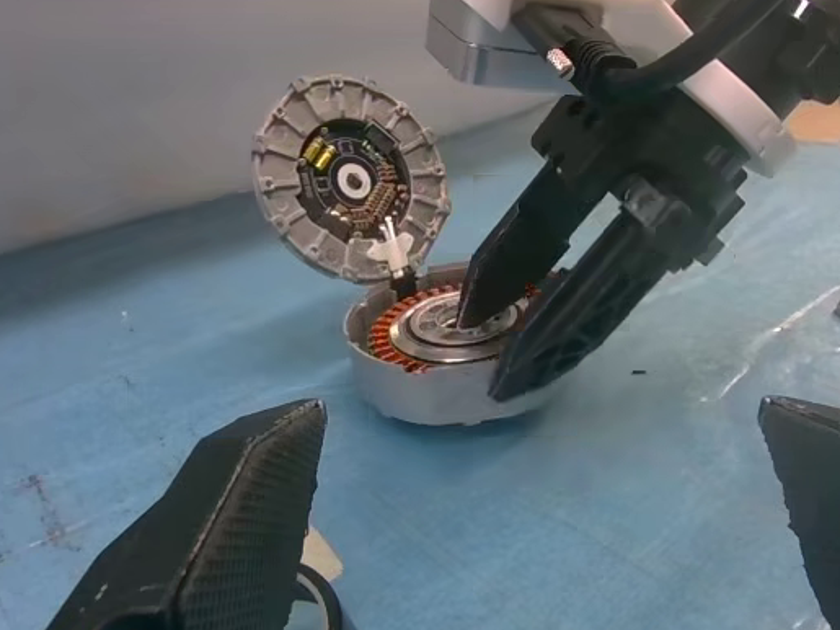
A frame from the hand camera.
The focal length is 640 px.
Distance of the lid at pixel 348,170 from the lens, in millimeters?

About 274 mm.

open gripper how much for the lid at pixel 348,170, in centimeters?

The lid at pixel 348,170: about 8.5 cm.

